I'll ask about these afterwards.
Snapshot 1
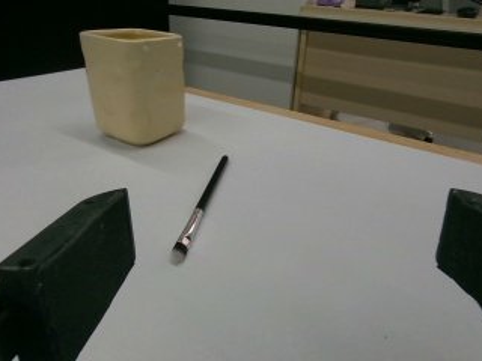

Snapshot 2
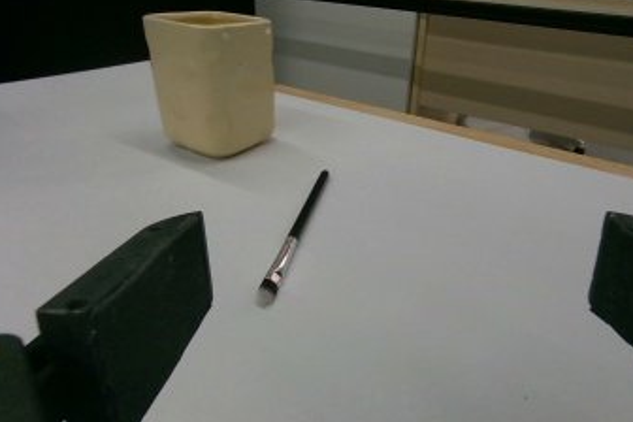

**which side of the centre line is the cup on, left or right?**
left

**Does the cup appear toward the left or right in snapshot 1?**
left

